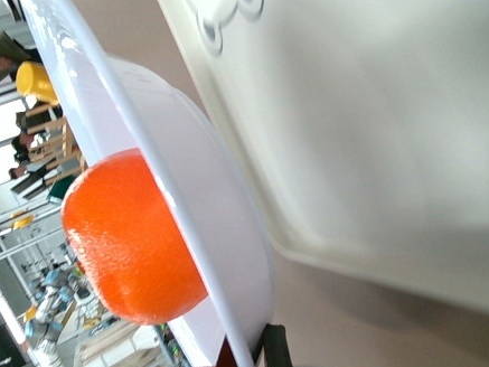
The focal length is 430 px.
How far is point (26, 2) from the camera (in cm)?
16.9
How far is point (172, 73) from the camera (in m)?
0.40
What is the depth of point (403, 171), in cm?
19.4
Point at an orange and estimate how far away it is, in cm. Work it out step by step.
Pixel: (120, 225)
Endpoints: (91, 168), (165, 320)
Apparent size = sqrt((165 - 91)^2 + (320 - 168)^2) = 169 px
Physical size ≈ 6.0 cm
Depth = focal length * physical size / apparent size = 430 * 6.0 / 169 = 15.3 cm
